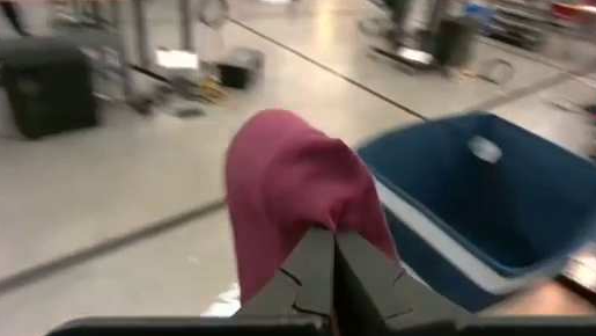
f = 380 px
### Compute the depth difference, point (538,274) minus the maroon cloth seen at (304,212).
Options: 30.2 centimeters | 55.4 centimeters
30.2 centimeters

### Determine whether point (302,232) is located at a distance greater than 6.5 centimeters from the camera.
Options: No | Yes
Yes

### How much distance separates the camera from point (68,313)?
Options: 362.2 centimeters | 138.3 centimeters | 223.8 centimeters
138.3 centimeters

### Please tell me the depth of point (420,132) as seen from the camera.
Options: 41.0 centimeters | 68.5 centimeters | 191.0 centimeters | 114.3 centimeters
68.5 centimeters

### How far into the scene is point (522,229), counting from the camera?
Options: 71.0 centimeters | 102.0 centimeters | 146.6 centimeters
71.0 centimeters

### How do point (264,228) and point (550,187) compare, which is closer to the camera?
Options: point (550,187) | point (264,228)
point (264,228)

### How long would a straight line from the maroon cloth seen at (304,212) to point (302,232) be?
0.6 centimeters

